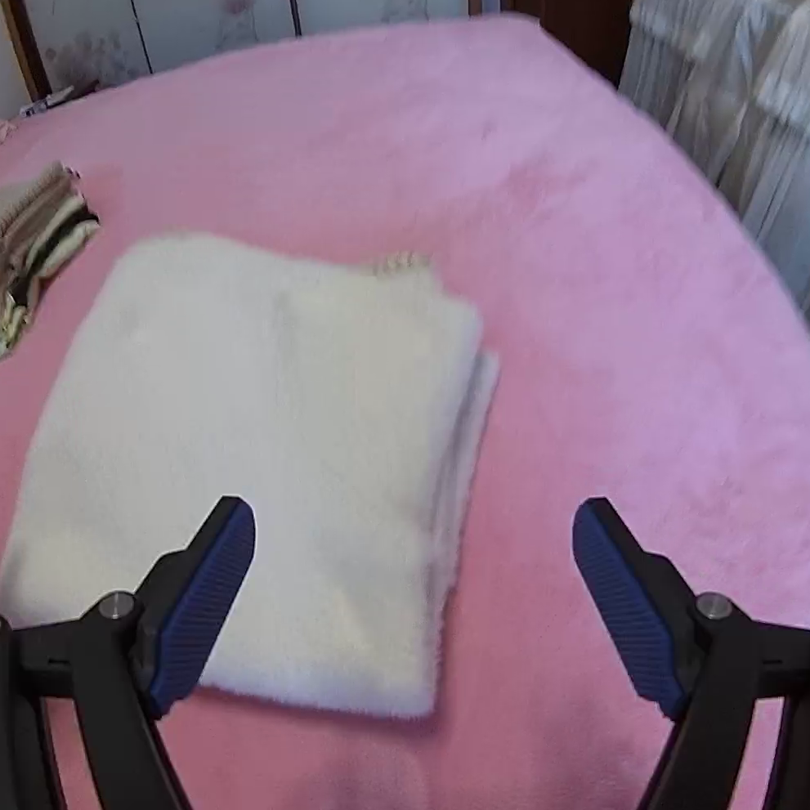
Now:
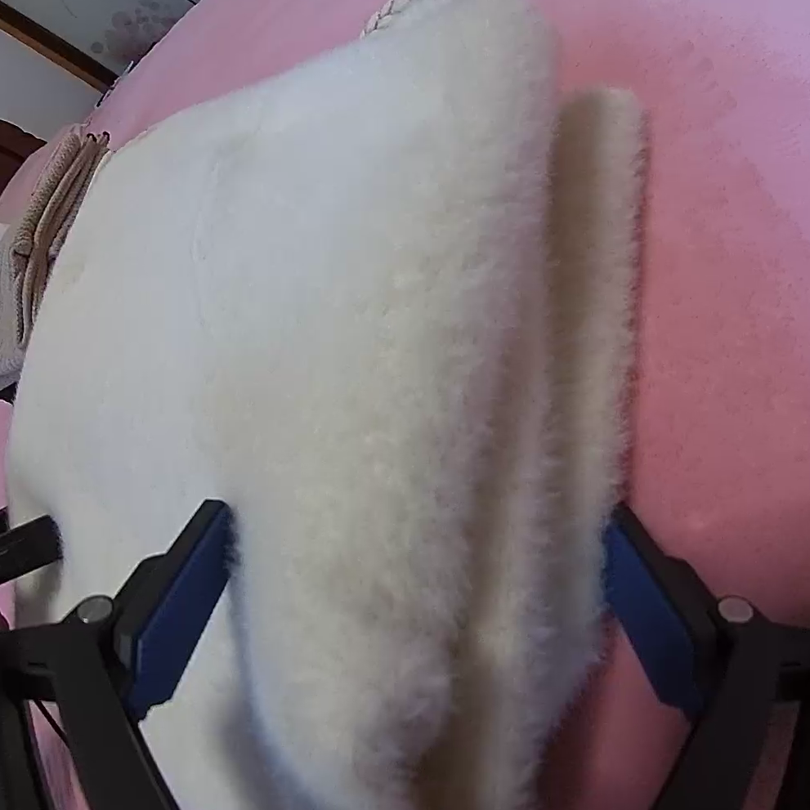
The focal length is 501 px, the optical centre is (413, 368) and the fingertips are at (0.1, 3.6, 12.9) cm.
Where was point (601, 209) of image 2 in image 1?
[468, 422]
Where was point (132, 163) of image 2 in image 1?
[182, 261]
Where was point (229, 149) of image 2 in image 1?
[280, 303]
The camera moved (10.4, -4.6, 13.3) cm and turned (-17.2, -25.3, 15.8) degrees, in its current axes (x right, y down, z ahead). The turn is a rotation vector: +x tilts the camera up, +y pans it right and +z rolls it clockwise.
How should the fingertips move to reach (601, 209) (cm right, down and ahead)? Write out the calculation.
Match in image 1: (468, 422)
Lens distortion: too large to triangulate
Estimated depth ≈ 11.4 cm
Right of the camera ≈ 4.7 cm
Down from the camera ≈ -4.0 cm
Offset = (right, down, depth) - fingertips = (4.7, -4.0, 11.4) - (0.1, 3.6, 12.9) = (4.6, -7.6, -1.5) cm
If I closed now, would that point be between the fingertips? no
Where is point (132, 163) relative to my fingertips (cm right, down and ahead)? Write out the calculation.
Match in image 1: (182, 261)
Lens distortion: too large to triangulate
Estimated depth ≈ 22.7 cm
Right of the camera ≈ -15.5 cm
Down from the camera ≈ -11.3 cm
Offset = (right, down, depth) - fingertips = (-15.5, -11.3, 22.7) - (0.1, 3.6, 12.9) = (-15.6, -14.9, 9.8) cm
If I closed now, would that point be between the fingertips? no
